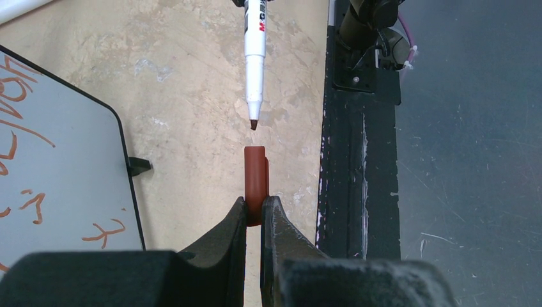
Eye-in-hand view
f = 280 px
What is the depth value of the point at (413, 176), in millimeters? 391 mm.
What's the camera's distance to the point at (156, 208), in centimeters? 34.2 cm.
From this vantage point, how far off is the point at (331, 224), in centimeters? 35.8 cm.
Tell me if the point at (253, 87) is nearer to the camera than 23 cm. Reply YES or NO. YES.
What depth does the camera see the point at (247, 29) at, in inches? 4.9 in.
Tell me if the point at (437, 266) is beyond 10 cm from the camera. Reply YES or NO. YES.
